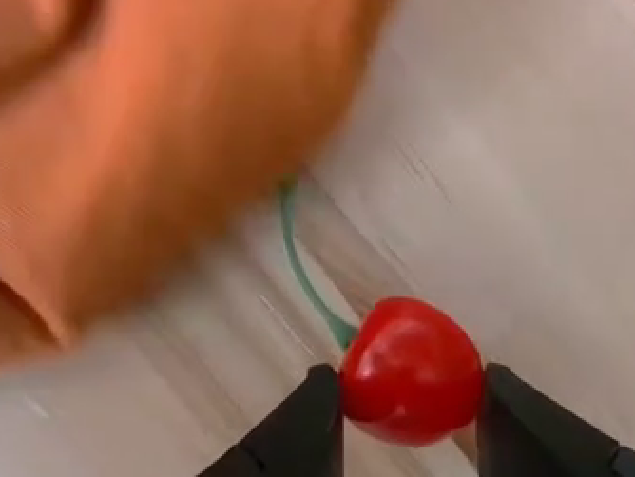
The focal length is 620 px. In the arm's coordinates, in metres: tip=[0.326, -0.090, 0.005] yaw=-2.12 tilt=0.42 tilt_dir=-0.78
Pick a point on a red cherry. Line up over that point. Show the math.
Red cherry: at (413, 371)
Spot straight below the gripper: (420, 399)
Error right in the picture: about -0.004 m
Error up in the picture: about 0.006 m
Picture right, in the arm's axes = (cos(yaw), sin(yaw)) = (cos(-2.12), sin(-2.12)) = (-0.522, -0.853)
Picture up, in the arm's axes = (-sin(yaw), cos(yaw)) = (0.853, -0.522)
Move = error right * picture right + error up * picture up = -0.004 * (-0.522, -0.853) + 0.006 * (0.853, -0.522) = (0.007, 0.000) m
Goal = tip + move = (0.326, -0.090) + (0.007, 0.000) = (0.333, -0.090) m
Length of the move = sqrt(0.007^2 + 0.000^2) = 0.007 m
Lined up already (within 0.02 m)? 0.007 < 0.02, so yes
